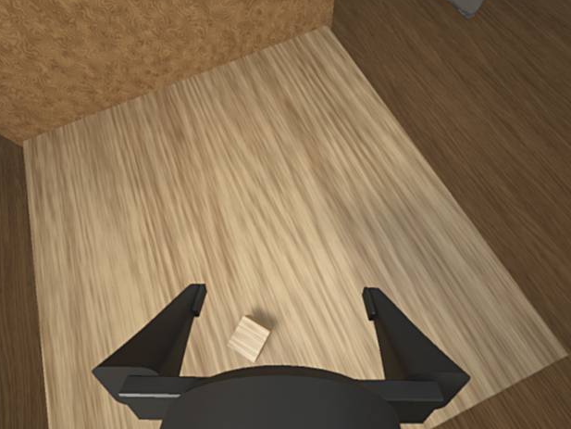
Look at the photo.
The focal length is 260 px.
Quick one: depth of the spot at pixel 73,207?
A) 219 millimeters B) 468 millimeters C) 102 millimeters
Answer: B
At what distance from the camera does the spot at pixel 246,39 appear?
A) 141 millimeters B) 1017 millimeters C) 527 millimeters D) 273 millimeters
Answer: C
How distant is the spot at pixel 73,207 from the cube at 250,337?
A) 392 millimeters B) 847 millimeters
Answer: A
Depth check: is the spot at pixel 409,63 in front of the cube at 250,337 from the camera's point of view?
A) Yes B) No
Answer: B
